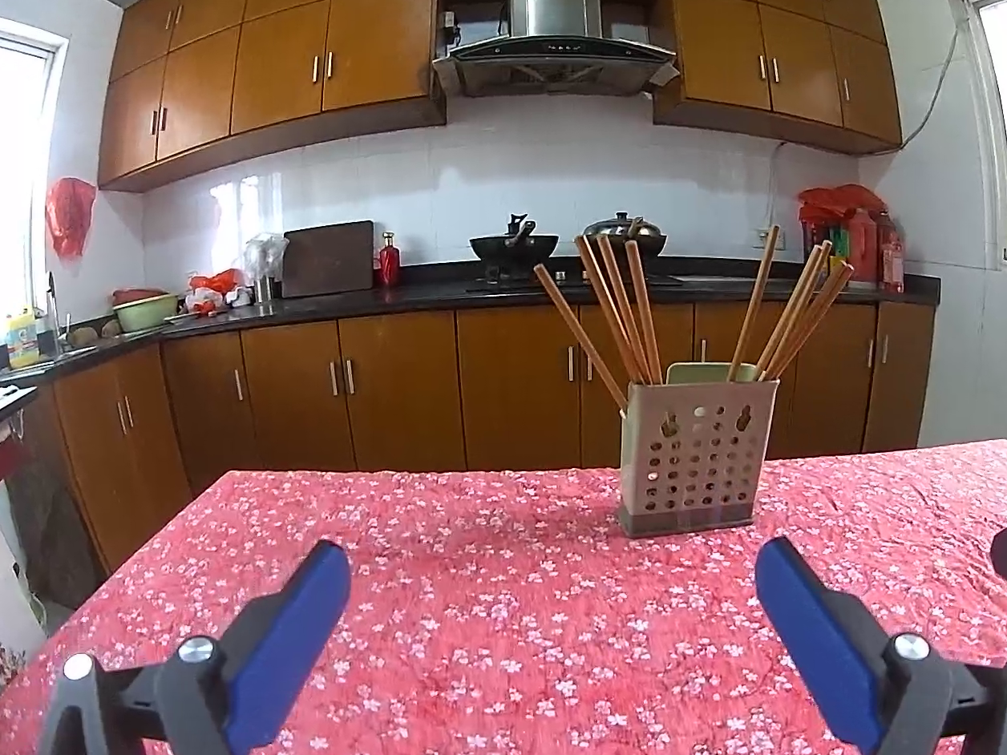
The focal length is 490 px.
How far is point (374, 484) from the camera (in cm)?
51.7
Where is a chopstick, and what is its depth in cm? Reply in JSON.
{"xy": [843, 271], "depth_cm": 31.7}
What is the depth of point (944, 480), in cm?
47.0
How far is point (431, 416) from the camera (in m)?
1.496
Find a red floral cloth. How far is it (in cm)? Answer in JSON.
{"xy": [545, 716], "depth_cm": 23.5}
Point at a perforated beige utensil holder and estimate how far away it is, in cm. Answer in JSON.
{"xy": [697, 434], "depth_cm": 38.9}
